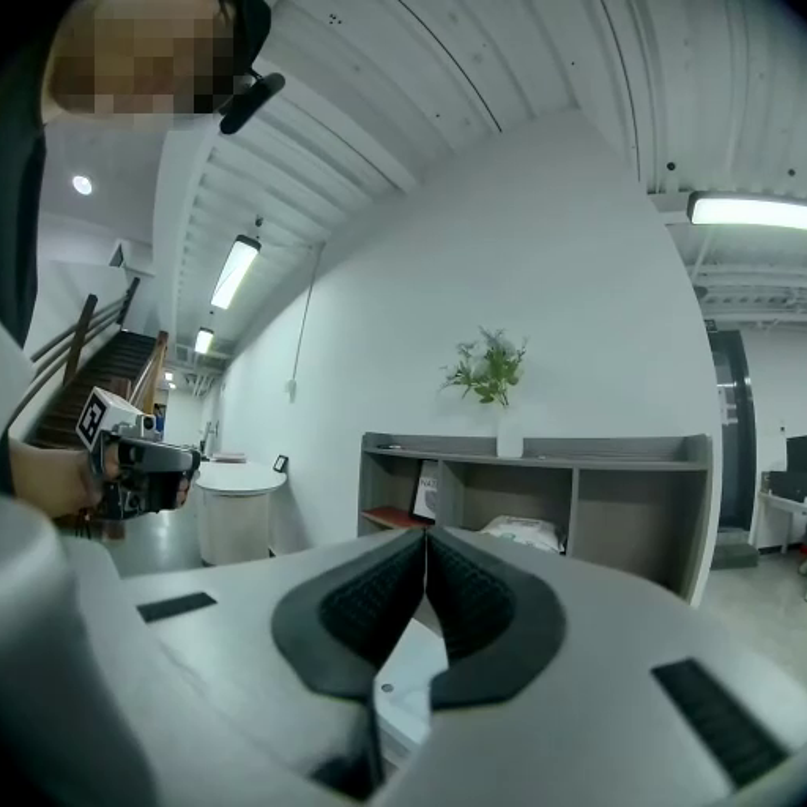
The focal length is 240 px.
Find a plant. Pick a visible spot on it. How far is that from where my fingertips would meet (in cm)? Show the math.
Where the fingertips would meet: at (409, 518), depth ≈ 10.7 cm
Plant: at (489, 366), depth ≈ 56.0 cm
Ahead = object depth - fingertip depth = 56.0 - 10.7 = 45.3 cm
Right of the fingertips ≈ 16.4 cm
Down from the fingertips ≈ -15.0 cm
Distance = √(ahead² + right² + down²) = √(45.3² + 16.4² + (-15.0)²) = 50.5 cm
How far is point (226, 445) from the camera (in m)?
2.86
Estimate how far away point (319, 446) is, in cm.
119.2
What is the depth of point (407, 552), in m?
0.09
